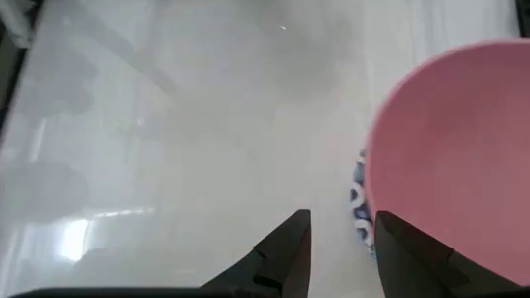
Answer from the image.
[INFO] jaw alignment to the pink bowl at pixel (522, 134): right: 12.6 centimetres; up: 0.5 centimetres
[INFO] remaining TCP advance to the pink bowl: 10.5 centimetres
